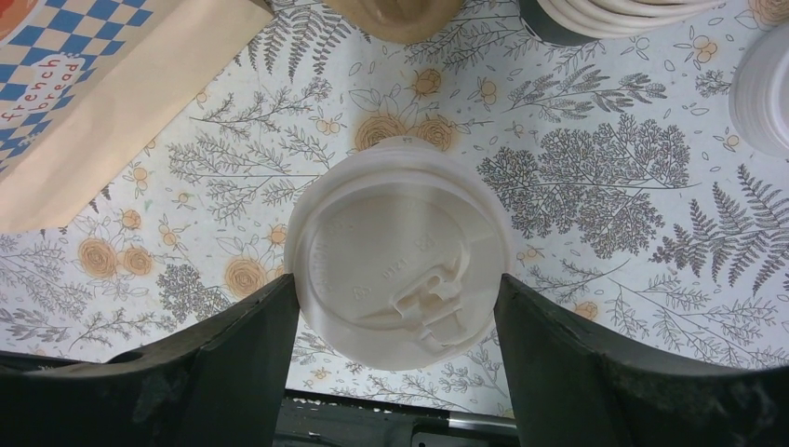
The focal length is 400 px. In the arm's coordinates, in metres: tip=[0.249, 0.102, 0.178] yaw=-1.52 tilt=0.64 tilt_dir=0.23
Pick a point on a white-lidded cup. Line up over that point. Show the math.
White-lidded cup: pixel (400, 251)
Where the gripper would land: (396, 277)
Error right in the image ~ 0.003 m
Error up in the image ~ 0.012 m
Image right, in the arm's axes = (cos(yaw), sin(yaw)) = (cos(-1.52), sin(-1.52)) = (0.051, -0.999)
Image up, in the arm's axes = (-sin(yaw), cos(yaw)) = (0.999, 0.051)
Move = error right * image right + error up * image up = 0.003 * (0.051, -0.999) + 0.012 * (0.999, 0.051) = (0.012, -0.002) m
Goal = tip + move = (0.249, 0.102) + (0.012, -0.002) = (0.261, 0.100) m
Length of the move = sqrt(0.012**2 + (-0.002)**2) = 0.012 m
Lined up before moving (within 0.02 m)? 0.012 < 0.02, so yes
